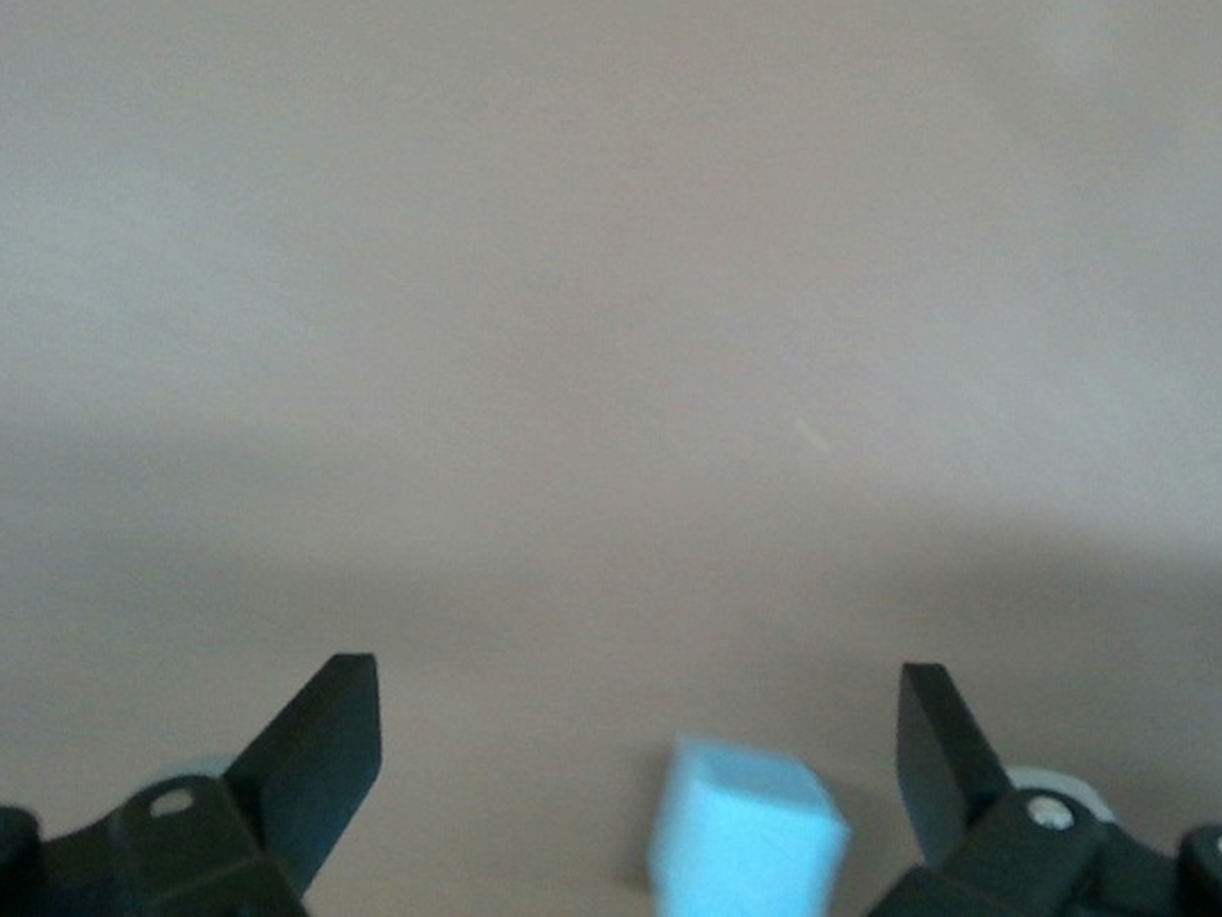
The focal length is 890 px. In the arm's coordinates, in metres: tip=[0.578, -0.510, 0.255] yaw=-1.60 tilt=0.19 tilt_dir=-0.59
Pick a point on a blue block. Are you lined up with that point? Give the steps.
Blue block: pixel (746, 851)
Spot straight below the gripper: (619, 555)
Gap right in the image ~ 0.052 m
Gap up in the image ~ -0.122 m
Image right, in the arm's axes = (cos(yaw), sin(yaw)) = (cos(-1.60), sin(-1.60)) = (-0.029, -1.000)
Image up, in the arm's axes = (-sin(yaw), cos(yaw)) = (1.000, -0.029)
Move = gap right * image right + gap up * image up = 0.052 * (-0.029, -1.000) + (-0.122) * (1.000, -0.029) = (-0.124, -0.048) m
Goal = tip + move = (0.578, -0.510) + (-0.124, -0.048) = (0.454, -0.558) m
Length of the move = sqrt((-0.124)**2 + (-0.048)**2) = 0.133 m
Lined up (within 0.02 m)? 0.133 >= 0.02, so no
